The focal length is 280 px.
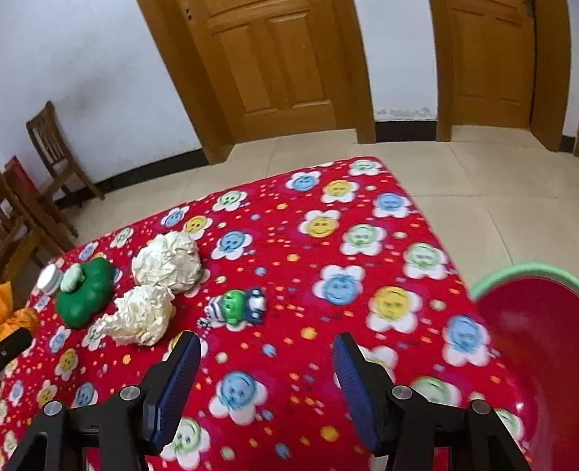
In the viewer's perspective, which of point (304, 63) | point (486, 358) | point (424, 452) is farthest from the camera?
point (304, 63)

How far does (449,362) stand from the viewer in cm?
14.5

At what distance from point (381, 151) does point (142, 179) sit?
1.543m

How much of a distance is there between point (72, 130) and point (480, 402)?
221.8cm

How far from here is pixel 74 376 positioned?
19.4 cm

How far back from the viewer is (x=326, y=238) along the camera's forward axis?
0.820 ft

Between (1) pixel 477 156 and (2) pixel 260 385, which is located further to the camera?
(1) pixel 477 156

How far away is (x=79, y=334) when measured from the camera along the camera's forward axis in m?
0.233

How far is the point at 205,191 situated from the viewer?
1458 mm

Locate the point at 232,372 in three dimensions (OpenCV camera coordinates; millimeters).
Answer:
(-39, 95, 177)

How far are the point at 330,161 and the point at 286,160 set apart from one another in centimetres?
24.3

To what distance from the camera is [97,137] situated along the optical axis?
149.5cm

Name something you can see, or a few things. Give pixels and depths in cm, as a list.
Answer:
- tablecloth (367, 245): 23.2 cm

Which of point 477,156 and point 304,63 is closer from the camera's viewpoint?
point 477,156

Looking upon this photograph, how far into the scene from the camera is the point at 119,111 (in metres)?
1.373

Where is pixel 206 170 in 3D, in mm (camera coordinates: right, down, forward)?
(-491, -402, 1621)

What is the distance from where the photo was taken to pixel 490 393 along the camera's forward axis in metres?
0.122

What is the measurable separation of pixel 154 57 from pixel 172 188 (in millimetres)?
804
